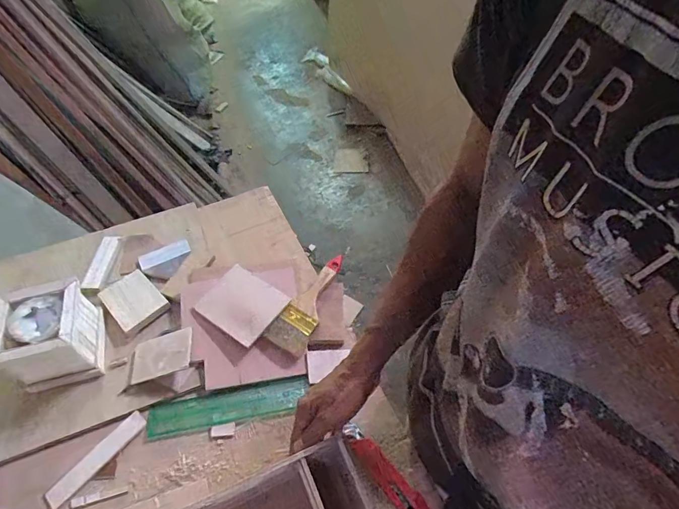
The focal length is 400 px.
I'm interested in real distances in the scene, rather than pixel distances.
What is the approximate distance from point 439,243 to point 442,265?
0.077 ft

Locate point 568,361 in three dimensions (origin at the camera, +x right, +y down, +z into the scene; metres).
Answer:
(0.132, 0.062, 0.240)

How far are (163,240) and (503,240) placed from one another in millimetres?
664

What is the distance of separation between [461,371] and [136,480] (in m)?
0.458

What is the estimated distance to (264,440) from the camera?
54.5 centimetres

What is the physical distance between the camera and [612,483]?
238 millimetres

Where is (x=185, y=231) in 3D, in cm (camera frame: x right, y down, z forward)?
(-30.1, -4.5, 76.0)

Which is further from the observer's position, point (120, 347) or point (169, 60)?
point (169, 60)

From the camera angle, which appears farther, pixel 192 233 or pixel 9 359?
pixel 192 233

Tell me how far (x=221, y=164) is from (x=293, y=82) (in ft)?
3.138

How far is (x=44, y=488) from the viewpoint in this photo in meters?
0.496

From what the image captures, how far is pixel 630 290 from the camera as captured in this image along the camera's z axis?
200 millimetres

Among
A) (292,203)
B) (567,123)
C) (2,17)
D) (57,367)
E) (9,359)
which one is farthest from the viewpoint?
(292,203)

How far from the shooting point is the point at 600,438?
24.0 centimetres

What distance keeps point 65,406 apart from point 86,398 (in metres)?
0.030

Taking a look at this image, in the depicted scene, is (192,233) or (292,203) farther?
(292,203)

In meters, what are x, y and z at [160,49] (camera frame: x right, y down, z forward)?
(-1.050, -1.195, 2.262)

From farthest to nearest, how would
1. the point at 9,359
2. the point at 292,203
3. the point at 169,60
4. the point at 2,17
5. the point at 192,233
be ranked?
the point at 169,60
the point at 292,203
the point at 2,17
the point at 192,233
the point at 9,359

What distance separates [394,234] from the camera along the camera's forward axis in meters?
1.767

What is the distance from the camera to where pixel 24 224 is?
0.879 metres

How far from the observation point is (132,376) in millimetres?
563

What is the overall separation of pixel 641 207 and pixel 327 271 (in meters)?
0.526

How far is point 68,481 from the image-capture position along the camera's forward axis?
1.646ft
